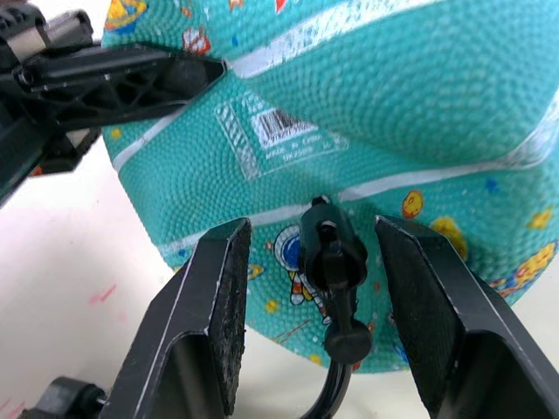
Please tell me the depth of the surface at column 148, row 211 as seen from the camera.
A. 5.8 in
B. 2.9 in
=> A. 5.8 in
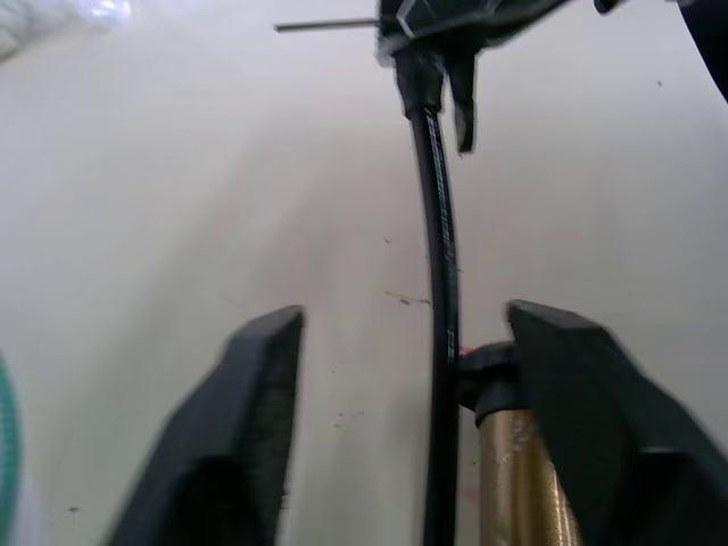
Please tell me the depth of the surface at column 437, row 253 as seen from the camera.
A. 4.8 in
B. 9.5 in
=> A. 4.8 in
